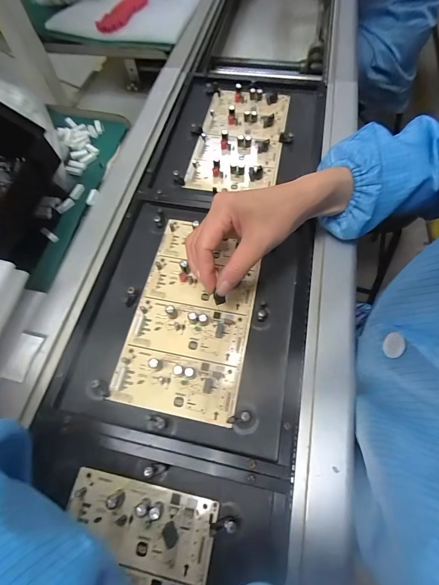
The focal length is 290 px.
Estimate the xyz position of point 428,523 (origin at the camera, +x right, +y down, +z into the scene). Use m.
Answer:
(0.099, 0.109, 0.136)

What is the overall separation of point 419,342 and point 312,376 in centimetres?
12.7

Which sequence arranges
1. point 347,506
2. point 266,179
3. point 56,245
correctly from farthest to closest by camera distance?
1. point 266,179
2. point 56,245
3. point 347,506

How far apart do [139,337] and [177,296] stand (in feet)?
0.20

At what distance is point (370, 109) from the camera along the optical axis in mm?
1001

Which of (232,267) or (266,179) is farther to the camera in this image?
(266,179)

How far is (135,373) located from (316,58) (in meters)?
0.77

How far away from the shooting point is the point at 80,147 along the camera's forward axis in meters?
0.42

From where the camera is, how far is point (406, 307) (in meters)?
0.23

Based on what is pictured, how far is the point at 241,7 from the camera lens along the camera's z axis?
902 millimetres

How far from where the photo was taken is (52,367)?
0.961 ft

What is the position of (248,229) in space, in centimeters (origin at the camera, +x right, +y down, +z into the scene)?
(2.5, -5.6, 25.4)

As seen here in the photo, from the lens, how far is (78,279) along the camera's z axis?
1.105 feet

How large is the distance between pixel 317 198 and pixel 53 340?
11.78 inches

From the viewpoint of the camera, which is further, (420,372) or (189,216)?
(189,216)

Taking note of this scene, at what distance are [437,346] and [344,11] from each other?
812mm

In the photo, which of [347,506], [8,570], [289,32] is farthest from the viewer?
[289,32]

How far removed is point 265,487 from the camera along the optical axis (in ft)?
0.80

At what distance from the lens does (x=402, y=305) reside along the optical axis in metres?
0.24

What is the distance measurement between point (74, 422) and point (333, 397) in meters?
0.24

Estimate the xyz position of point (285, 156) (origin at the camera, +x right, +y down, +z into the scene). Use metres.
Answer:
(0.101, -0.206, 0.437)

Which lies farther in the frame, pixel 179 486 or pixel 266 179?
pixel 266 179

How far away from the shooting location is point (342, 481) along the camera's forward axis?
24.3cm
